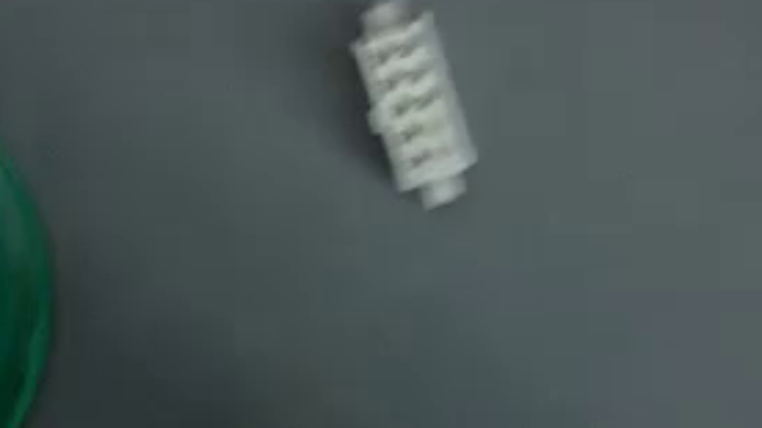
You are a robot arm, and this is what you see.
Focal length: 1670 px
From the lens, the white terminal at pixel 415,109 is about 258 mm away.
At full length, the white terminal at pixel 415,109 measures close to 32 mm.
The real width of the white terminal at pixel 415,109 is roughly 15 mm.
